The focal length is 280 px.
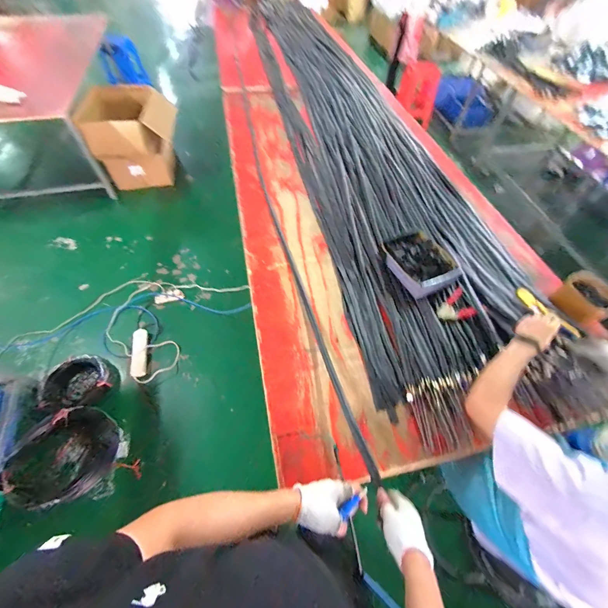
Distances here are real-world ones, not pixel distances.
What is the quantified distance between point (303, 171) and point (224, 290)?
0.959 meters

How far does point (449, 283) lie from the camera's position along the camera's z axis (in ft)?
3.230

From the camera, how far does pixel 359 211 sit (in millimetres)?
1309

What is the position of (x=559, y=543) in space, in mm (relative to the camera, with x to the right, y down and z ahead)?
(470, 440, 512)

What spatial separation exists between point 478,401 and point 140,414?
5.049 ft

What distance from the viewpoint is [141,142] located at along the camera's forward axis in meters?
2.239

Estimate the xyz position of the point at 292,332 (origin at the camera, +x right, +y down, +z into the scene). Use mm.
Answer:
(-39, 96, 940)

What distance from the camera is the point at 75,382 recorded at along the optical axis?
1.509 metres

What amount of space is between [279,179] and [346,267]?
0.650 meters

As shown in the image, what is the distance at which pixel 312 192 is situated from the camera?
137.1 centimetres

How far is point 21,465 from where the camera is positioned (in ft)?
4.092

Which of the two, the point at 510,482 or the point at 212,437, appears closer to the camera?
the point at 510,482

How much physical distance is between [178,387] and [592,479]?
5.349 ft

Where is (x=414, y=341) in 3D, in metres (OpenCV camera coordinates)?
(0.364, 0.122, 0.916)

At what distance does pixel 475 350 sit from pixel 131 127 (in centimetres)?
267.7

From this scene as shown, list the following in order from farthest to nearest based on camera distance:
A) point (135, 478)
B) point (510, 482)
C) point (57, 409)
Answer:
point (57, 409) > point (135, 478) > point (510, 482)

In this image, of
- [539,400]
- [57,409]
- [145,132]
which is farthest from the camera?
[145,132]

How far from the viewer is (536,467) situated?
1.864 feet

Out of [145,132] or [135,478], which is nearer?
[135,478]

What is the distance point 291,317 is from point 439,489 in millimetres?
980

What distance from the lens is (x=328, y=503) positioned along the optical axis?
0.539 meters

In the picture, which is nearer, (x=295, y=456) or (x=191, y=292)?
(x=295, y=456)

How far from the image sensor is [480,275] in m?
1.127
